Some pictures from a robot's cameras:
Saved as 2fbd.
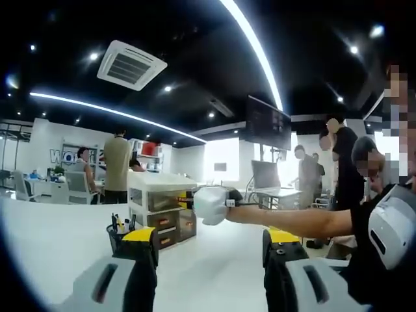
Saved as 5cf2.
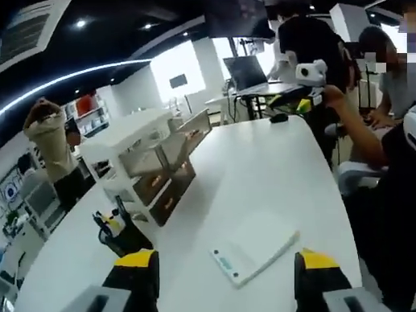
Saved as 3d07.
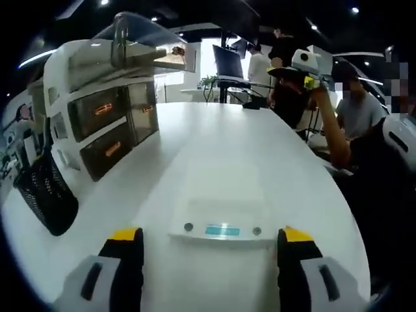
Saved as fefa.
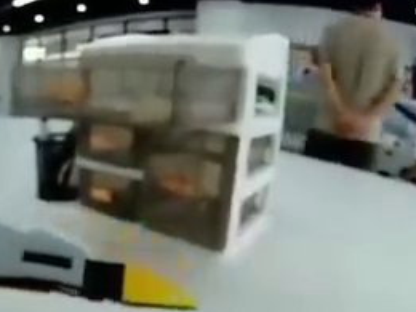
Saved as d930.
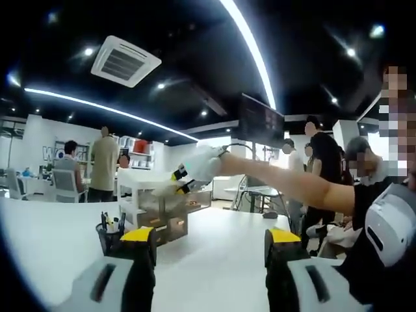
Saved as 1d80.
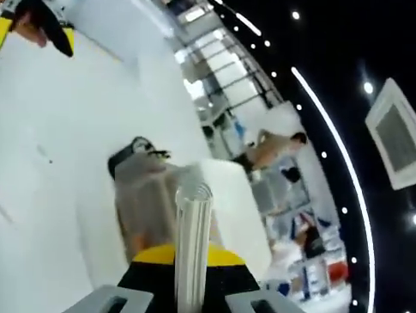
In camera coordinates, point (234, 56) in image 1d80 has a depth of 4.7 m.
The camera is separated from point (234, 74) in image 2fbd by 2.2 m.
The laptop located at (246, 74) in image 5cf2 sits 0.9 m from the camera.
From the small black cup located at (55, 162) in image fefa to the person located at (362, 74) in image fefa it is 1.4 m.
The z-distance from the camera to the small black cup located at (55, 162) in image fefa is 0.5 m.
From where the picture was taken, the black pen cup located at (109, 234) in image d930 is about 0.2 m away.
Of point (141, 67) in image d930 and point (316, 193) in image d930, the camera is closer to point (316, 193) in image d930.
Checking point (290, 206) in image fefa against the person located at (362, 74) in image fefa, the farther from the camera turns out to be the person located at (362, 74) in image fefa.
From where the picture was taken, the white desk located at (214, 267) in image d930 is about 0.3 m away.
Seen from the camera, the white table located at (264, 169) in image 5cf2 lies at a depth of 0.4 m.
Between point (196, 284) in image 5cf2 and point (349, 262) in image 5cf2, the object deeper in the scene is point (196, 284) in image 5cf2.
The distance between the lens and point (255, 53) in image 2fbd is 1.2 m.
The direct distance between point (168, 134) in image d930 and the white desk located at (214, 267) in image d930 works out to 5.5 m.
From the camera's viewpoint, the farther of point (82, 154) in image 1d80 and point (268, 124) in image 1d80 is point (268, 124) in image 1d80.
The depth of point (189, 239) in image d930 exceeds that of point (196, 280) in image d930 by 0.2 m.
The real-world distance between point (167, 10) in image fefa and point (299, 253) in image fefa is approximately 5.3 m.
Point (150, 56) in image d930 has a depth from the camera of 1.2 m.
